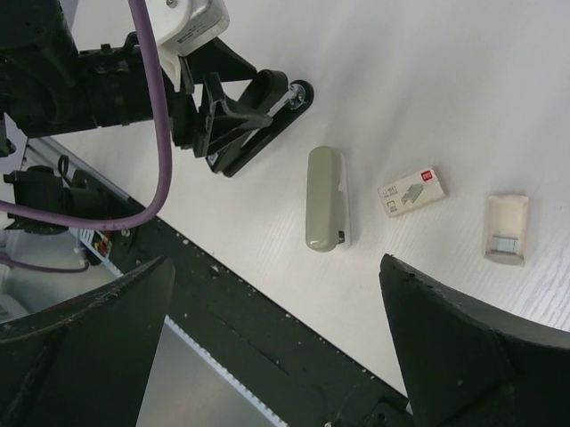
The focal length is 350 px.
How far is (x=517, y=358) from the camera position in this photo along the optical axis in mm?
62

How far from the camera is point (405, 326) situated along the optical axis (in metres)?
0.118

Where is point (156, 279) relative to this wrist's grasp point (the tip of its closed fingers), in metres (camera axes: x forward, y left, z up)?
(-0.020, 0.044, -0.003)

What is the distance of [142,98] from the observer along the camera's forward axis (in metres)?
0.261

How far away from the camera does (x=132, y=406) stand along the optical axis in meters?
0.109

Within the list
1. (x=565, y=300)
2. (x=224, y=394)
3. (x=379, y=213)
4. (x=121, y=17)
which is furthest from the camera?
(x=121, y=17)

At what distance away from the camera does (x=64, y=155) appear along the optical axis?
0.647m

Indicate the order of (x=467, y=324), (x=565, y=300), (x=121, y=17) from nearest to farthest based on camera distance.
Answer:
1. (x=467, y=324)
2. (x=565, y=300)
3. (x=121, y=17)

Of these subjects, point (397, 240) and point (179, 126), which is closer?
point (179, 126)

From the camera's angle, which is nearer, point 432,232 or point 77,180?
point 432,232

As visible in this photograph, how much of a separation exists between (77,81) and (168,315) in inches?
14.08

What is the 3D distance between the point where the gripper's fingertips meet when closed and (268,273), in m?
0.276

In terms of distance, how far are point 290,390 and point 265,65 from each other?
38.6cm

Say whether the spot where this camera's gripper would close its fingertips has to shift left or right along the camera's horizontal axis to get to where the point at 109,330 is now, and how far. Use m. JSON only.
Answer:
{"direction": "left", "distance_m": 0.044}

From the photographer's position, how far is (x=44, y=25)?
0.179 m

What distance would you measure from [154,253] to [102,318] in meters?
0.456

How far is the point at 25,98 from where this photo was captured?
221mm

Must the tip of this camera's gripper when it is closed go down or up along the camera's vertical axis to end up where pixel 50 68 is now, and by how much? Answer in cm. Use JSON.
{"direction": "up", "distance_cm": 10.6}

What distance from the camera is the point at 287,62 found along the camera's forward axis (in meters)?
0.408

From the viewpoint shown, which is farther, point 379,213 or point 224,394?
point 224,394

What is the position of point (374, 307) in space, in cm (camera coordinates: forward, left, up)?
(35.5, -9.1, -9.3)

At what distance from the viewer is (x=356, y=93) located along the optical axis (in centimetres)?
36.5

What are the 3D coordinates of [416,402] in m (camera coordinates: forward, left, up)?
(0.109, -0.042, -0.059)

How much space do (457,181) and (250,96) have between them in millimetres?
217

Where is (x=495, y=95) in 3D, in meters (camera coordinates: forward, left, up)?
(0.300, -0.183, 0.105)

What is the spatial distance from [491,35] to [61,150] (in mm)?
704
